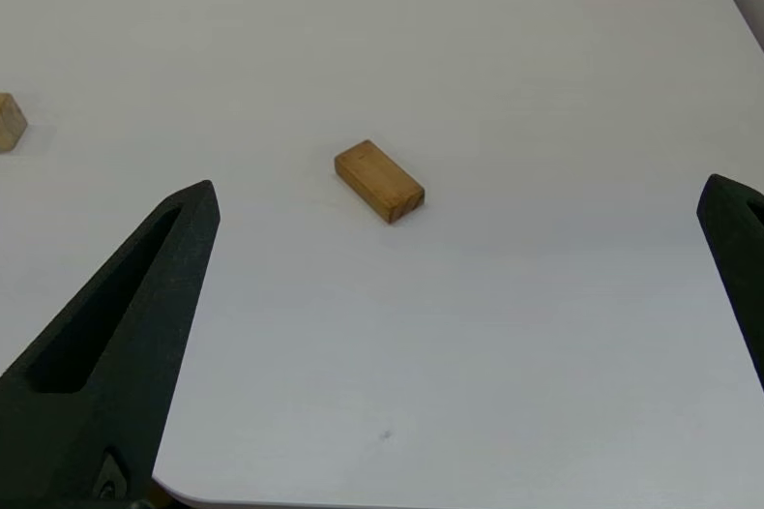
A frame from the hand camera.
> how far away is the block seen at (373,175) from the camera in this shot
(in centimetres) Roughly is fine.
Roughly 40 centimetres.
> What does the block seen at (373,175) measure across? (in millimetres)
Roughly 31 millimetres.
